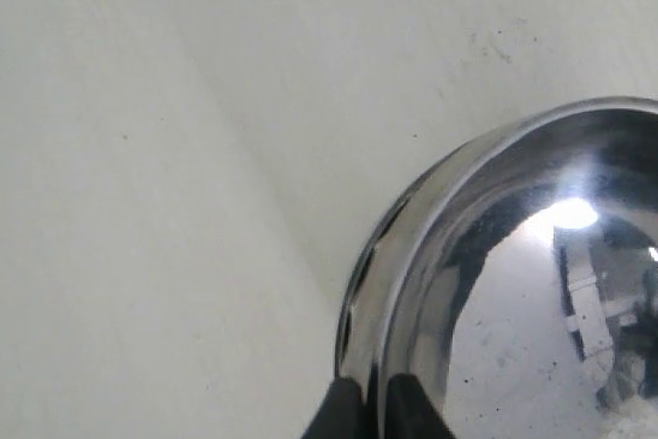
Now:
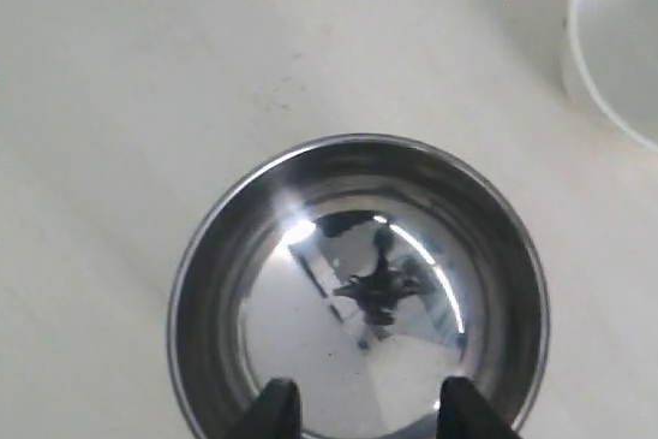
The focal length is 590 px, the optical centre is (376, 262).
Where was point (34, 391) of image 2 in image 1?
[136, 323]
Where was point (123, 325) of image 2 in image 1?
[252, 274]
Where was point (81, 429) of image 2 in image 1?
[178, 382]
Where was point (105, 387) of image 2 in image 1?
[215, 341]
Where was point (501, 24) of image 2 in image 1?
out of view
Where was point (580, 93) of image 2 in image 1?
out of view
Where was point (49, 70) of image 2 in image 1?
out of view
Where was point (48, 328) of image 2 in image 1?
[168, 255]
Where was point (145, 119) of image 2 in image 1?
[337, 31]
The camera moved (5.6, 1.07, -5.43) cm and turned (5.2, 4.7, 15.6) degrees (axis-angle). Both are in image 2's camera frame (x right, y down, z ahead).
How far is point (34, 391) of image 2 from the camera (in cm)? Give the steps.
Same point in image 1: (136, 323)
Lens distortion: small
Without the rotation = (136, 323) rotated by (-5.2, -4.7, -15.6) degrees = (107, 454)
Shift in x = 107 - 34 = 73 px
Pixels from centre = 107 - 376 = -269 px
Depth = (focal length * move right - pixels from centre * move ahead) / shift = (590 * 5.6 - (-269) * (-5.43)) / 73 = (3304 - 1460.67) / 73 = 1843.33 / 73 = 25.3 cm
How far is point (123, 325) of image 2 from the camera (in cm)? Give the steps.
Same point in image 1: (252, 274)
Lens distortion: small
Without the rotation = (252, 274) rotated by (-5.2, -4.7, -15.6) degrees = (215, 369)
Shift in x = 215 - 123 = 92 px
Pixels from centre = 215 - 376 = -161 px
Depth = (focal length * move right - pixels from centre * move ahead) / shift = (590 * 5.6 - (-161) * (-5.43)) / 92 = (3304 - 874.23) / 92 = 2429.77 / 92 = 26.4 cm
